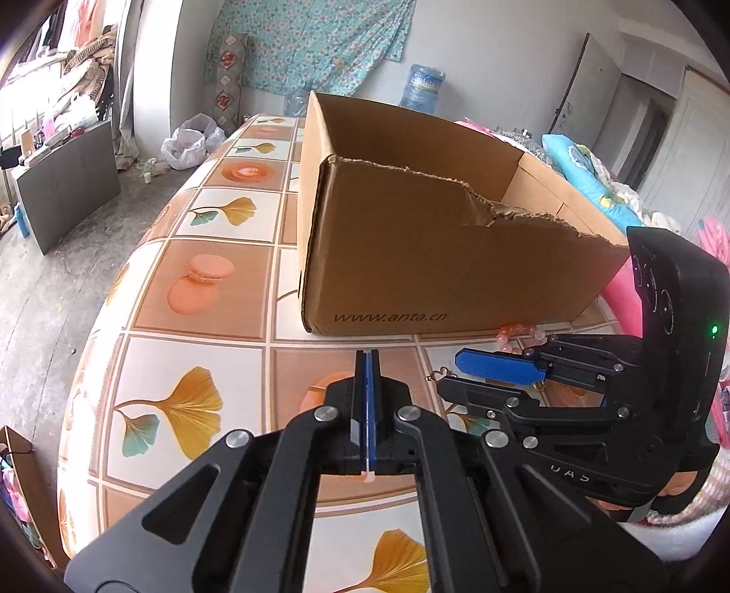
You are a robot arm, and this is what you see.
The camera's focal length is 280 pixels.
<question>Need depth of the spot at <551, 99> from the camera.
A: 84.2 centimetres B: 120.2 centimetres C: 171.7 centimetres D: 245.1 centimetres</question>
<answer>C</answer>
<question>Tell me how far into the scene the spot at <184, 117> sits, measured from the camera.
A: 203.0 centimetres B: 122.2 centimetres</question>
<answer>B</answer>
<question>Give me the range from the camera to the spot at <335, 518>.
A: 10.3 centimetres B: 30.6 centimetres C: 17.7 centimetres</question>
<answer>A</answer>
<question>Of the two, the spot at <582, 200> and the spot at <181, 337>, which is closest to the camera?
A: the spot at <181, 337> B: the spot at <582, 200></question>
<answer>A</answer>
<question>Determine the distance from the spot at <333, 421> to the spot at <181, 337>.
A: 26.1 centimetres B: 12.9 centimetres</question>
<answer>B</answer>
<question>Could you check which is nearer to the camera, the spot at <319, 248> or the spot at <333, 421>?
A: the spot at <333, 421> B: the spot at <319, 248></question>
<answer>A</answer>
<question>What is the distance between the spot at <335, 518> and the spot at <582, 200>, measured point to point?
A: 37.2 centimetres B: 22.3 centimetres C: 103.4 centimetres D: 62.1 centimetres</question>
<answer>A</answer>
